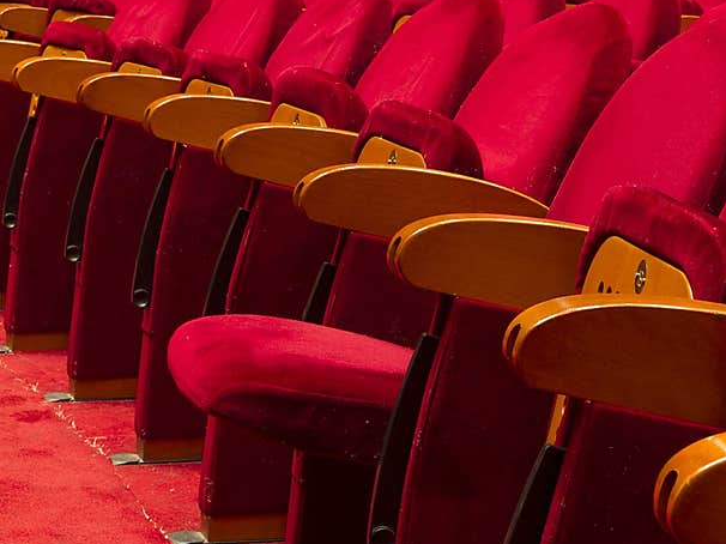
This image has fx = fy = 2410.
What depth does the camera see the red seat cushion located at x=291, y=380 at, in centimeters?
About 374.1 cm
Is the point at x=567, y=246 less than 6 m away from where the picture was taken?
Yep
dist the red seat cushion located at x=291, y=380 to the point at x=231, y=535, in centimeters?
About 86.2 cm
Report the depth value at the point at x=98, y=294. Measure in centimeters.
About 531.8 cm
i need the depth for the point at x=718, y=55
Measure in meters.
About 3.668 m
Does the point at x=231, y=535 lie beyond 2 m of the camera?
Yep
